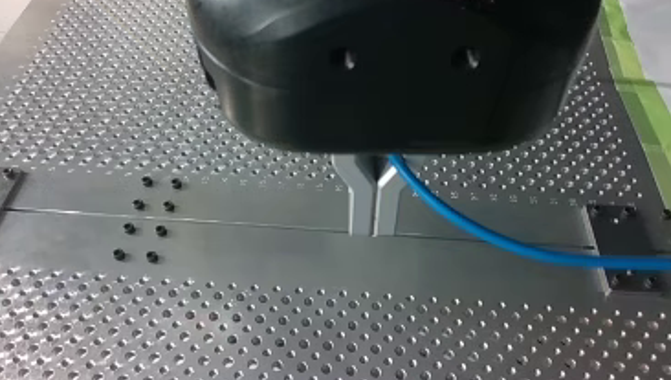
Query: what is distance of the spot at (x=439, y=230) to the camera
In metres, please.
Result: Roughly 0.545 metres.
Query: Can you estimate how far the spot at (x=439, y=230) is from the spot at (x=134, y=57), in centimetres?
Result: Close to 44.4 centimetres.
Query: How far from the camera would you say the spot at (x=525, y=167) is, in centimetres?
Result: That's 60.3 centimetres.
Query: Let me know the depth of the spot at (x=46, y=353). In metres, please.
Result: Close to 0.453 metres.
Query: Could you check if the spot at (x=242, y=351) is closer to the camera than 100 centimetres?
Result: Yes
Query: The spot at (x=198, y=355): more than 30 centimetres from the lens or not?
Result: Yes
